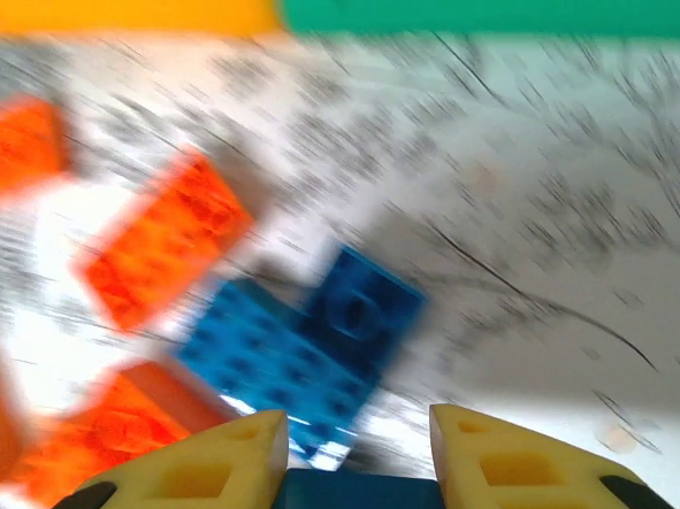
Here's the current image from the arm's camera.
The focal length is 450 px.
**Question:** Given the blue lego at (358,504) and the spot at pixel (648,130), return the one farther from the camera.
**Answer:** The spot at pixel (648,130)

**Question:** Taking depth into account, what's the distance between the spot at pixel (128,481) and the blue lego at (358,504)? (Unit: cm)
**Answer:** 3.5 cm

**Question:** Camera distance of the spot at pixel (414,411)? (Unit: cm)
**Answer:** 14.8 cm

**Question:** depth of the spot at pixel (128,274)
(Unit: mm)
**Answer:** 154 mm

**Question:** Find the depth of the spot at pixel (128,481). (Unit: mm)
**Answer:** 63 mm

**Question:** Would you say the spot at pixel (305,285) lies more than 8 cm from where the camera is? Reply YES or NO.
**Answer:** YES

